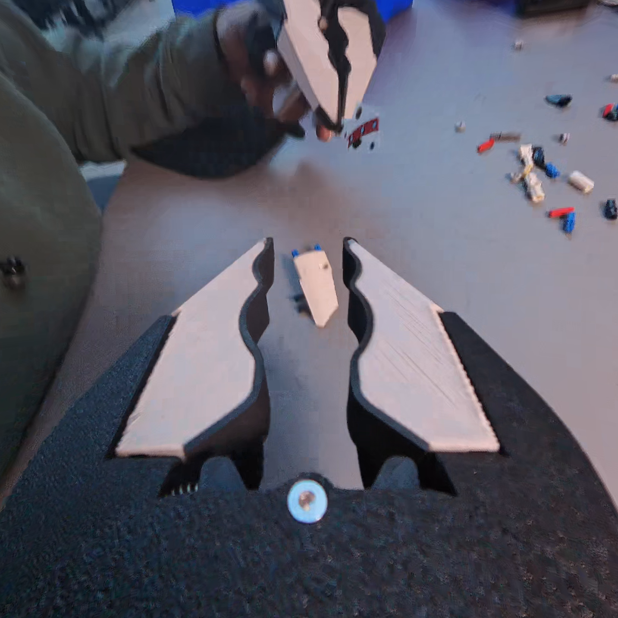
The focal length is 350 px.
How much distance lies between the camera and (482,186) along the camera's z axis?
26.7 centimetres

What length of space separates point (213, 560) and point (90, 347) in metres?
0.26

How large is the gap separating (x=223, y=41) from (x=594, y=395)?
35.2 centimetres

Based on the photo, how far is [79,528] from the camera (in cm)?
5.6

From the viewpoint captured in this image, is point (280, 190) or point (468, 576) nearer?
point (468, 576)

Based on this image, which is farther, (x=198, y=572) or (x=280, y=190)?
(x=280, y=190)

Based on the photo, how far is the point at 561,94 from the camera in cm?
30.5

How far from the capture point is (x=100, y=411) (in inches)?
2.81

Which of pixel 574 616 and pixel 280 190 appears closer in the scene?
pixel 574 616

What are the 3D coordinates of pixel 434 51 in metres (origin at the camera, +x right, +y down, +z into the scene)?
(0.152, -0.313, 0.392)

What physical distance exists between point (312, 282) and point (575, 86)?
32.1 cm

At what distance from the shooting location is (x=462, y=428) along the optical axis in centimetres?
6.8

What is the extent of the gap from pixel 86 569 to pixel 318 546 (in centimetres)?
3.0

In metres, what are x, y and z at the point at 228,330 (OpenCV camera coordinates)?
(-0.020, 0.005, 0.090)

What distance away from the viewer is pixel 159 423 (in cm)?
6.9

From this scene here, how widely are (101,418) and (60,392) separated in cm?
22.3

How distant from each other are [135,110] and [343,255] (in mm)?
316

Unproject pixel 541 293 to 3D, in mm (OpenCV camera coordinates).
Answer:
(143, -11, 213)

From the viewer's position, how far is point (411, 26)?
442 mm

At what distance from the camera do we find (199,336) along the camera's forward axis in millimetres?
88

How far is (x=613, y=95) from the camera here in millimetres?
290
